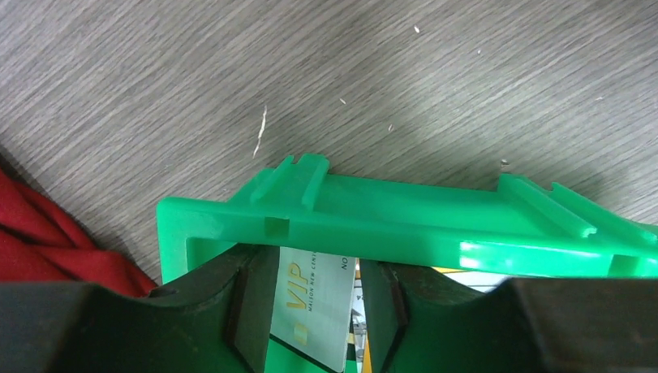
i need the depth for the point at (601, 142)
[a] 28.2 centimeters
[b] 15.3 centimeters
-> b
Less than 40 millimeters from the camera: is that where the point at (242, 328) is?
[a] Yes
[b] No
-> b
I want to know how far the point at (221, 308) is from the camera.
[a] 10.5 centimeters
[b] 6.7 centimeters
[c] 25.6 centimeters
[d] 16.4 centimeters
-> b
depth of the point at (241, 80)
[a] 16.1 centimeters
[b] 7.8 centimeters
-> a
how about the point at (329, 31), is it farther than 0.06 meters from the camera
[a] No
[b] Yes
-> b
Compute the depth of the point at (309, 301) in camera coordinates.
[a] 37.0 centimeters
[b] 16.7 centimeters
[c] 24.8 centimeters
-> b
